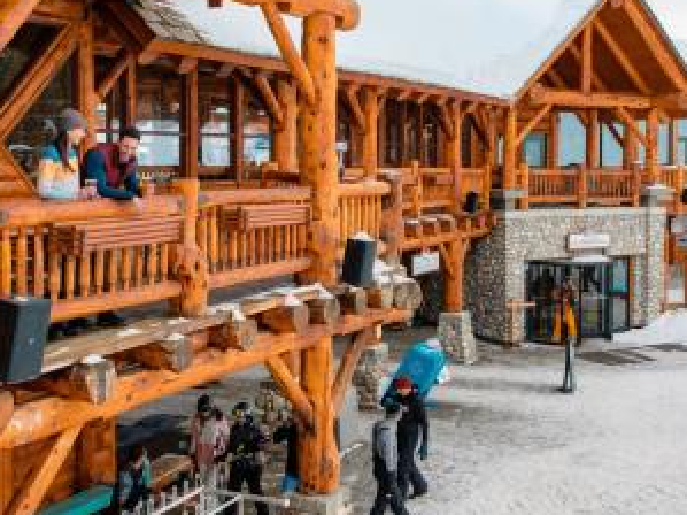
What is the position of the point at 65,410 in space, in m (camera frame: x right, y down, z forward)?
(-1.92, 1.05, 6.48)

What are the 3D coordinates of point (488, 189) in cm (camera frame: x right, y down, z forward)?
(367, -173, 2291)

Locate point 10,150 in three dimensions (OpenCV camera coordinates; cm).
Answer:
(-374, -121, 1035)

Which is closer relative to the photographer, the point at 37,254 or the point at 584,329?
the point at 37,254

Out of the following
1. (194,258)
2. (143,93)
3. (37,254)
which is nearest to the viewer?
(37,254)

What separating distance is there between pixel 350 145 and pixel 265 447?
8.01 meters

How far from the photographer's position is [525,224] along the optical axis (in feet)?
74.9

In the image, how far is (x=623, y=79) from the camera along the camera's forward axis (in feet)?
85.7

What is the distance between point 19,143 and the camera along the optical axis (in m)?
10.5

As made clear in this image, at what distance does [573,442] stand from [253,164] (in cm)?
737

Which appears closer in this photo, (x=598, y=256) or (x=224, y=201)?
(x=224, y=201)

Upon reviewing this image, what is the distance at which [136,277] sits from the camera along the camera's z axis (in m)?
7.79

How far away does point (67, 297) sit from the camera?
255 inches

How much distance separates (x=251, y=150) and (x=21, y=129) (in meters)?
6.49

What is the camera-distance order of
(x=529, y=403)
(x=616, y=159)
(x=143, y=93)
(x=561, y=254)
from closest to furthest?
(x=143, y=93)
(x=529, y=403)
(x=561, y=254)
(x=616, y=159)

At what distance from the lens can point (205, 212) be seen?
8135 mm

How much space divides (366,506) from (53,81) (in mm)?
6820

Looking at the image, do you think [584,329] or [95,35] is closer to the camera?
[95,35]

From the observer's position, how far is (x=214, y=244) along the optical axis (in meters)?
8.16

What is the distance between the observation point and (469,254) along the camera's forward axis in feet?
75.8

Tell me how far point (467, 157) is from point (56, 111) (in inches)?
639

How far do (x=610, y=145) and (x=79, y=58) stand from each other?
87.3ft

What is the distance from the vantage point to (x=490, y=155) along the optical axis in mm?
22933
